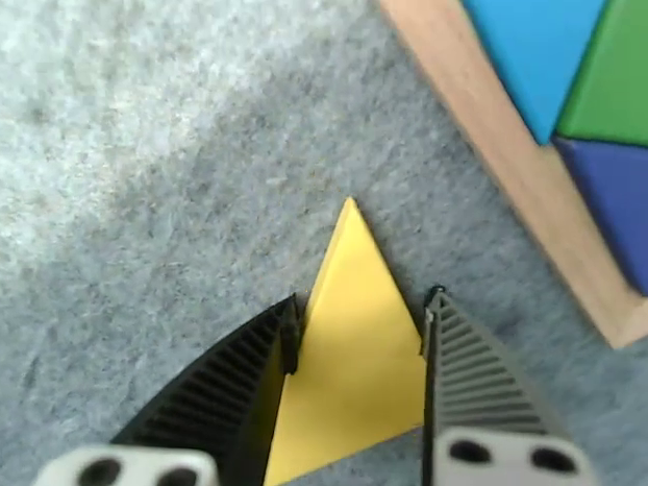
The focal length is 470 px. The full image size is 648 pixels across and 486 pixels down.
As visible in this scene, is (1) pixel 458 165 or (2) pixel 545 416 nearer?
(2) pixel 545 416

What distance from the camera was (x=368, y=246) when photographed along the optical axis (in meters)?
0.109

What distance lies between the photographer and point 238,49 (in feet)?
0.304

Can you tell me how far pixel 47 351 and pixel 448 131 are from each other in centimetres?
11.6

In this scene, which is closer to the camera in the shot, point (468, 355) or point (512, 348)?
point (468, 355)

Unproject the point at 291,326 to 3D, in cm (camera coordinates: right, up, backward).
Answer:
(-0.8, -2.0, -11.3)

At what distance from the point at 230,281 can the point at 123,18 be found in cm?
6.1

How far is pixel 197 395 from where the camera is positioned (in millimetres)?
91

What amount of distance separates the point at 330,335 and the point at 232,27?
7.3 cm

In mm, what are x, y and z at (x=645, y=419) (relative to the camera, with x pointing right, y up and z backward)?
(99, -55, -145)

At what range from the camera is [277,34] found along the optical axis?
0.301 ft

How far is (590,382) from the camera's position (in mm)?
137

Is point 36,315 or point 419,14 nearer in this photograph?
point 419,14

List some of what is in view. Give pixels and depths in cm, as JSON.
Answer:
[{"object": "yellow triangle", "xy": [350, 358], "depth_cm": 12.2}, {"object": "grey carpet", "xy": [148, 149], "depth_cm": 10.1}]

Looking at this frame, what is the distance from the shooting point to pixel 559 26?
0.273ft

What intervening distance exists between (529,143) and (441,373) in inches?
1.94

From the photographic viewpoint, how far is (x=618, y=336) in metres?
0.118

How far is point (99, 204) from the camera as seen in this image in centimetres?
10.7
